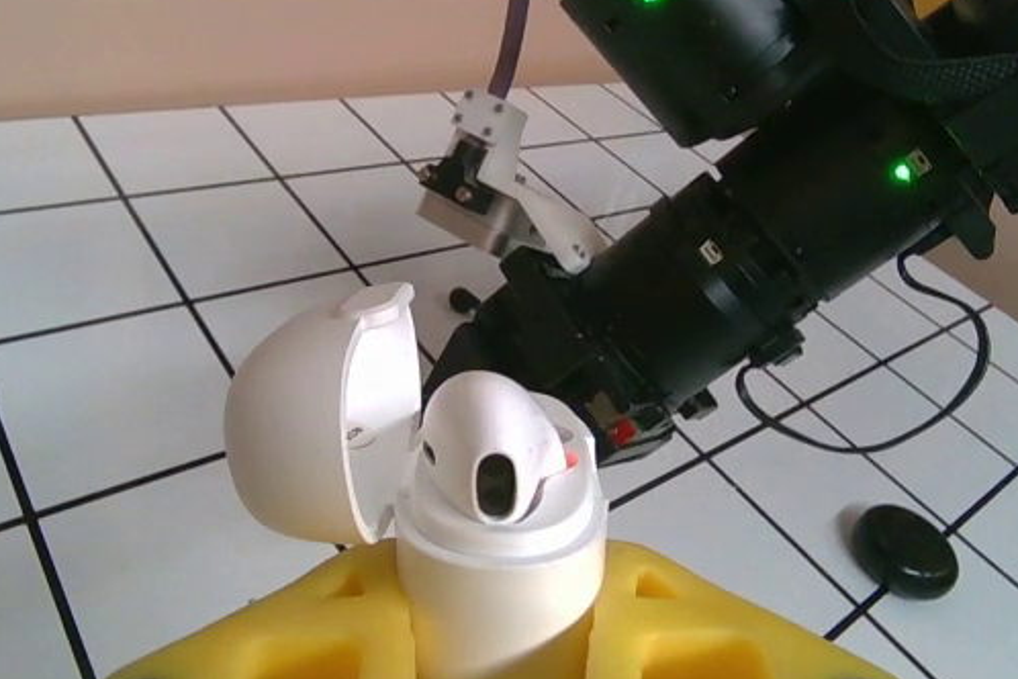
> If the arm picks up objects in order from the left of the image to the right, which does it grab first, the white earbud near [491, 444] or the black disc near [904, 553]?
the white earbud
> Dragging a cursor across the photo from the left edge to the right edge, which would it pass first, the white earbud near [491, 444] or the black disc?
the white earbud
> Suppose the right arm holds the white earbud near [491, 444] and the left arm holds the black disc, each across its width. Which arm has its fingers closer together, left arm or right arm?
right arm
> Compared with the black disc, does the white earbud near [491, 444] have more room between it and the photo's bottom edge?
yes
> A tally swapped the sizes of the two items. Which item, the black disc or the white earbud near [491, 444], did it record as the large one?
the white earbud
